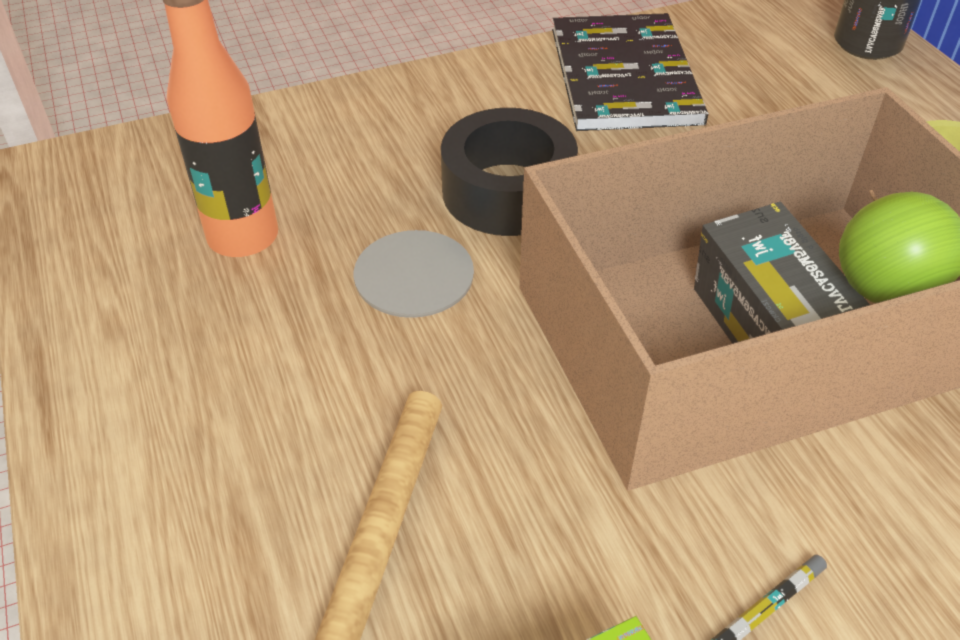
Question: Estimate the camera's range to the box at [768, 275].
(A) 125 centimetres (B) 19 centimetres (C) 67 centimetres (D) 36 centimetres
Answer: C

Question: For this image, determine the depth of the book at [627, 73].
(A) 188 centimetres (B) 95 centimetres
Answer: B

Question: what depth is the coaster at [413, 273] at
(A) 191 centimetres (B) 121 centimetres (C) 77 centimetres
Answer: C

Question: How far away from the viewer does the surface at [808, 91] sit?
(A) 182 centimetres (B) 95 centimetres (C) 666 centimetres (D) 348 centimetres
Answer: B

Question: what is distance of the surface at [929, 569] to the camera
(A) 35 centimetres (B) 60 centimetres
Answer: B

Question: the camera and the surface at [103, 376] less than 100 centimetres apart?
(A) Yes (B) No
Answer: A

